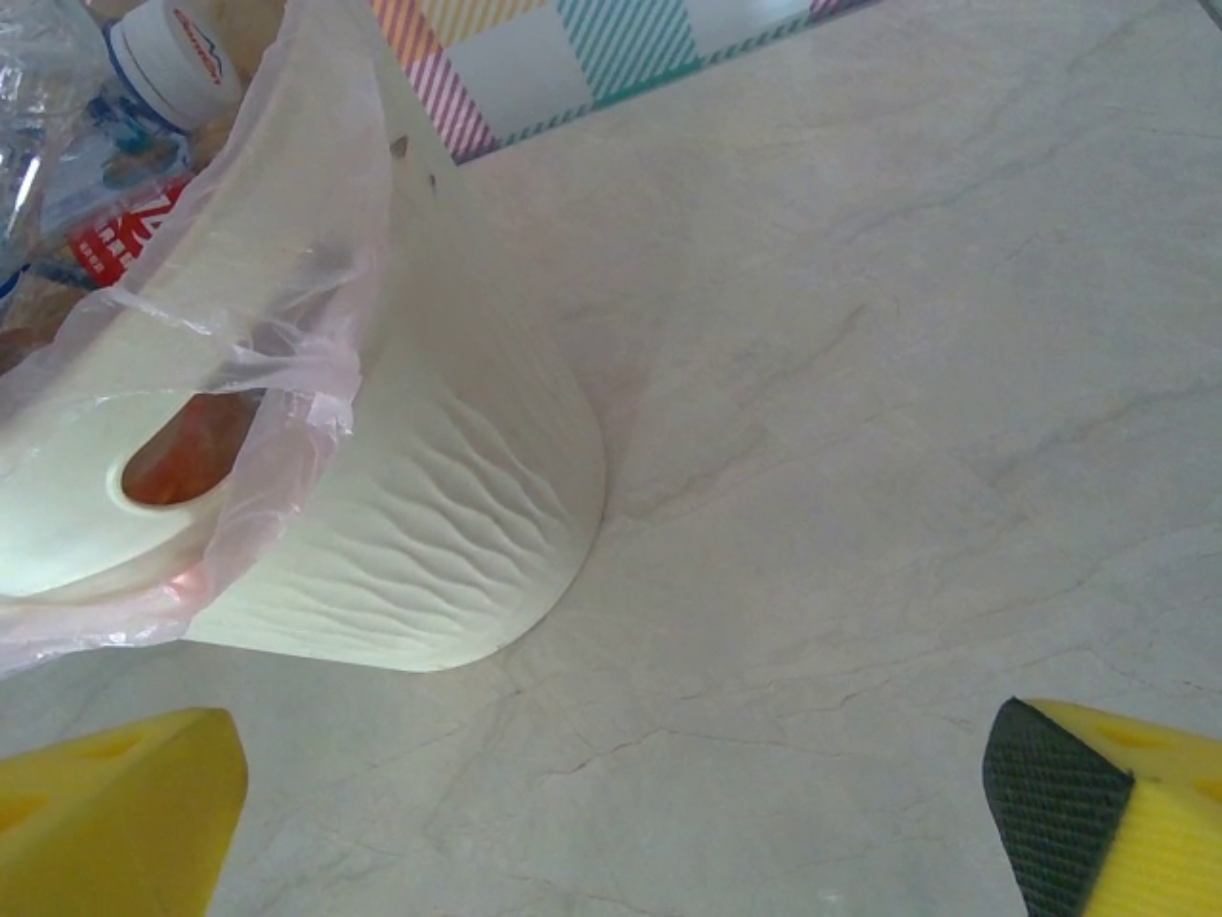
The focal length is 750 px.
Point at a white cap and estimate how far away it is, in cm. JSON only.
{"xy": [172, 58], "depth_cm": 22.2}
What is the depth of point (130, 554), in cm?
20.8
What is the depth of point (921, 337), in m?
0.42
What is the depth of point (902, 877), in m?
0.32
